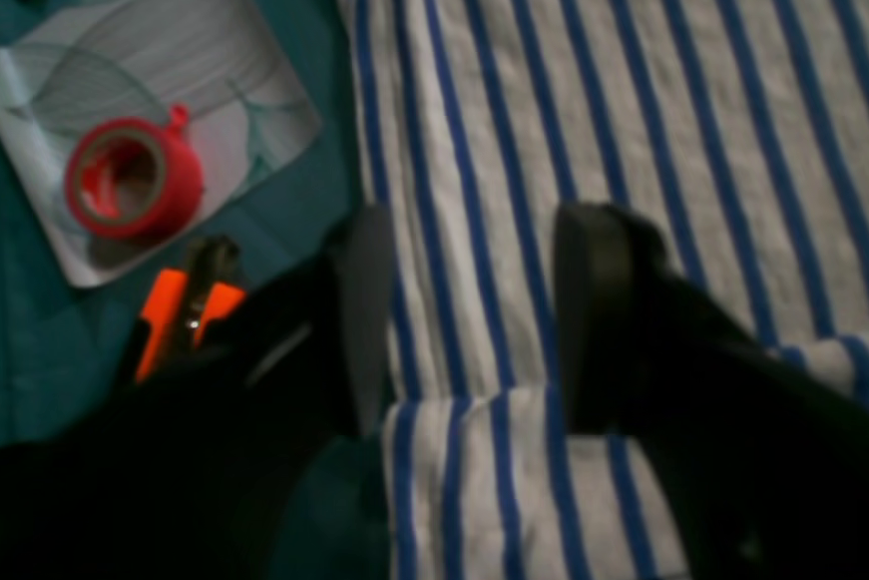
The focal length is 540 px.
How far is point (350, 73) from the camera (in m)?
0.212
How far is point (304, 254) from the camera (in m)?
0.207
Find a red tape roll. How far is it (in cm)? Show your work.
Location: (132, 180)
Endpoints: (65, 194), (200, 165)
Apparent size = sqrt((200 - 65)**2 + (194 - 165)**2) = 138 px
Real size ~ 5.2 cm
Distance = focal length * real size / apparent size = 540 * 5.2 / 138 = 20.3 cm
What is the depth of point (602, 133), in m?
0.192
